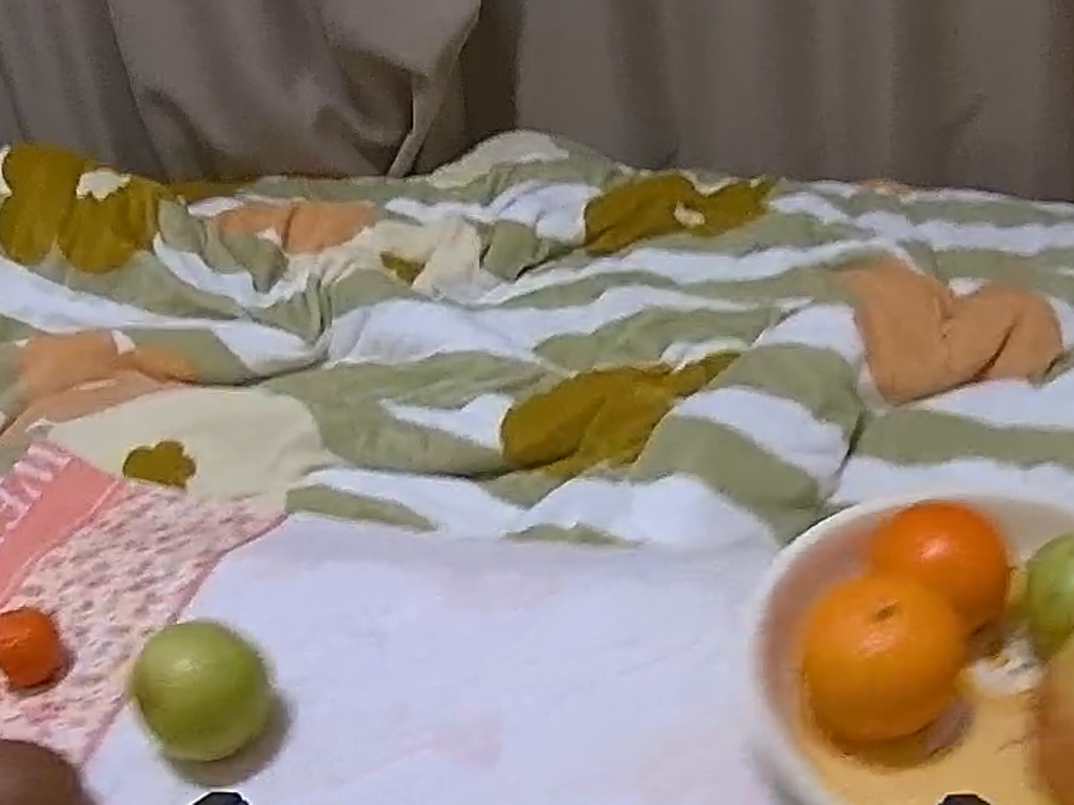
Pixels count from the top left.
Nudge the orange located at (887, 645) a little rightward in the picture: are the green fruit located at (200, 683) and the orange located at (887, 645) then closer together or further apart?
Answer:
further apart
If this photo were flipped top to bottom, would the orange located at (887, 645) appear to the left or right of the green fruit located at (200, 683)?
Answer:
right
